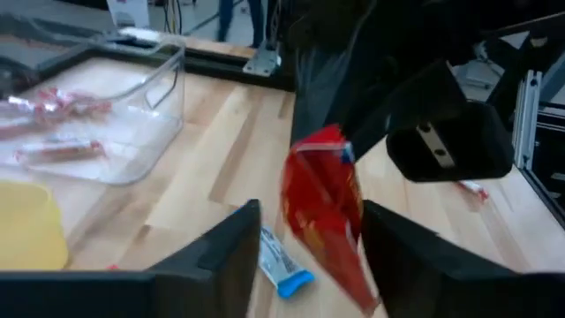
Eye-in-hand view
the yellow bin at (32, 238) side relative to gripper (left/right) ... Left.
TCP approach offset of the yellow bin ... 5.8 centimetres.
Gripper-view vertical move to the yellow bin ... Down.
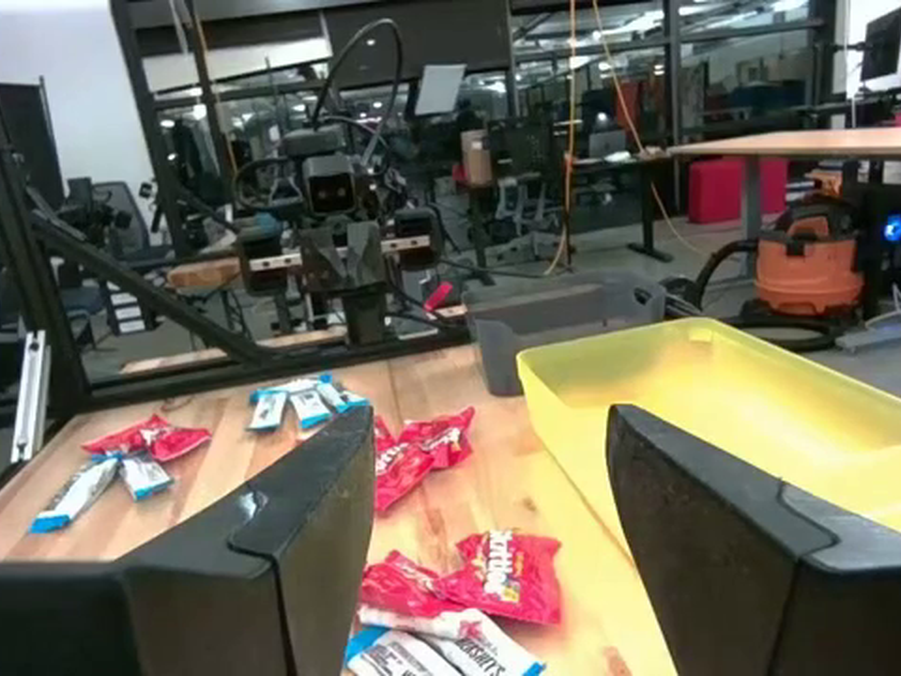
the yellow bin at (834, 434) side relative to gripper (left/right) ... Right.
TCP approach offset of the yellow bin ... 27.8 centimetres.
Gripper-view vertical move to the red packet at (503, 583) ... Down.
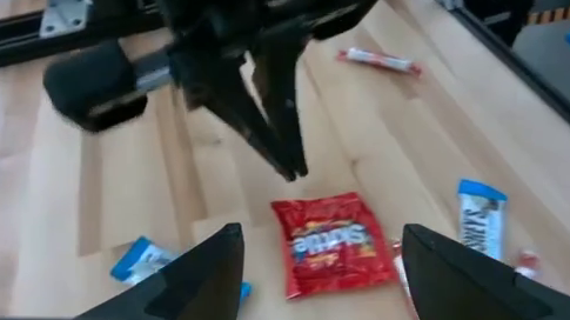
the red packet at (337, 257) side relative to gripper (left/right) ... Right.
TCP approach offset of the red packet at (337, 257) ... 12.3 centimetres.
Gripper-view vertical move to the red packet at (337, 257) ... Down.
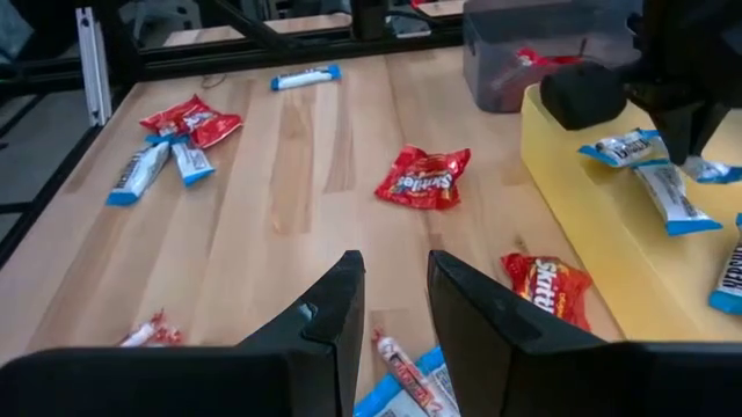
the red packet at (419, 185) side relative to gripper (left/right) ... Right.
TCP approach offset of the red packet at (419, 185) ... 23.4 centimetres.
